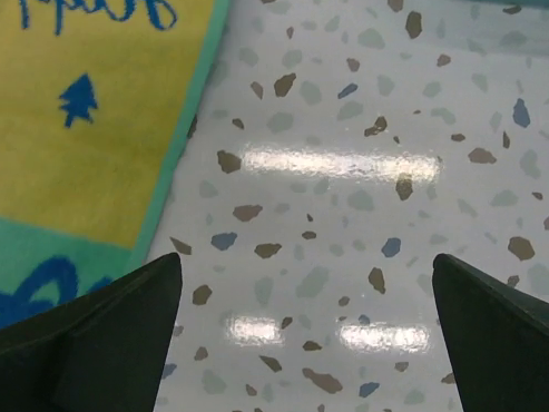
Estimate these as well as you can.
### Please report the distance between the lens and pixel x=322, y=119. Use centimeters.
31.8 centimeters, roughly.

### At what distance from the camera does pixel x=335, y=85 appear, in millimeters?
318 millimeters from the camera.

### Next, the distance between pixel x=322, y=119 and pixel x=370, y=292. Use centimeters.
The distance is about 13.0 centimeters.

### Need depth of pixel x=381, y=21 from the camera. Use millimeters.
I'd estimate 318 millimeters.

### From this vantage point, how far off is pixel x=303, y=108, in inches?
Pixel x=303, y=108 sits about 12.6 inches away.

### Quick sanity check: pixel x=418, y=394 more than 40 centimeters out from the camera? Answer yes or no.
no

